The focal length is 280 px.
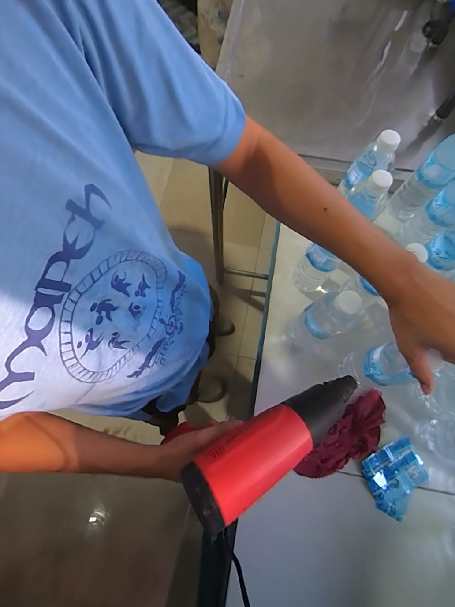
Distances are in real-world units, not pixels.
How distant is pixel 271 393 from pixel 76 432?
0.314m

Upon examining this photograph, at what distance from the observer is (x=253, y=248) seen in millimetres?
1621

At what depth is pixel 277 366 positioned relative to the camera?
531mm

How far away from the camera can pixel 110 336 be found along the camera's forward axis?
0.936ft

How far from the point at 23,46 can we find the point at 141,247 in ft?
0.469

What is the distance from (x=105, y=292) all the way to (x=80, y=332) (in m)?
0.041

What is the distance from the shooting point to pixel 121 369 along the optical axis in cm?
31.4

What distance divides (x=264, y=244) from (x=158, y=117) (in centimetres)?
141.4

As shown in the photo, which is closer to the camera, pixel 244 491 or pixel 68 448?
pixel 244 491

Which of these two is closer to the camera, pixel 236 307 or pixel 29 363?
pixel 29 363

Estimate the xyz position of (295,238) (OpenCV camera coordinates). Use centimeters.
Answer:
(14.8, -14.1, 60.3)

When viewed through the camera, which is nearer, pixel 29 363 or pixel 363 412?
pixel 29 363

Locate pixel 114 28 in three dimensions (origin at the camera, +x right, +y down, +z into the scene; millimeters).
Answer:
(-72, -176, 178)

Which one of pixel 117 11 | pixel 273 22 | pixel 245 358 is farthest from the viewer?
pixel 245 358

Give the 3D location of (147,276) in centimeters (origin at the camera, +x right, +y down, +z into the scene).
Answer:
(-8.6, -2.9, 29.7)

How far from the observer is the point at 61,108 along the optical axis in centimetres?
17.0

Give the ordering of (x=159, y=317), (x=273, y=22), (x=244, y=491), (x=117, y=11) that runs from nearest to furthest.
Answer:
1. (x=117, y=11)
2. (x=244, y=491)
3. (x=159, y=317)
4. (x=273, y=22)

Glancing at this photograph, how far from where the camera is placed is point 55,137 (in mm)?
168

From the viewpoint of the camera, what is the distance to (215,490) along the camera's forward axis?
0.282 metres

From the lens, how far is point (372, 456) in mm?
484

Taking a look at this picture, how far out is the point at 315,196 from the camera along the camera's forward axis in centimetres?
30.8

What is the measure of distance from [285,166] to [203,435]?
0.340 metres

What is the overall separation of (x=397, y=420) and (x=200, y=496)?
1.346 feet
